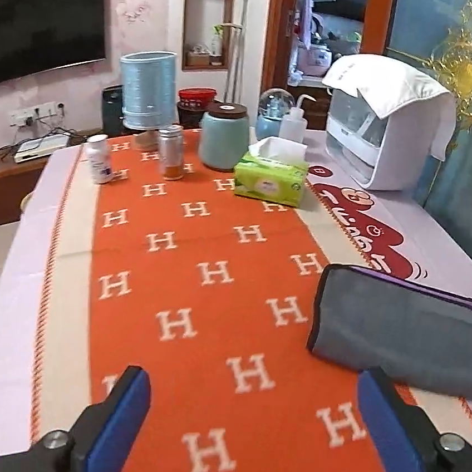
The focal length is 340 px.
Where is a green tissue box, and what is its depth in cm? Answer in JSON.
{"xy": [262, 178], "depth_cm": 62.2}
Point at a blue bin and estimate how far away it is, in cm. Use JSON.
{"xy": [148, 73], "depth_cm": 64.1}
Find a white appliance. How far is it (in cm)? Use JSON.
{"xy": [43, 146], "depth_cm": 160.9}
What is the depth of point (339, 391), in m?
0.381
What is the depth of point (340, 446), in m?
0.330
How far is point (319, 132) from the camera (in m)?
0.997
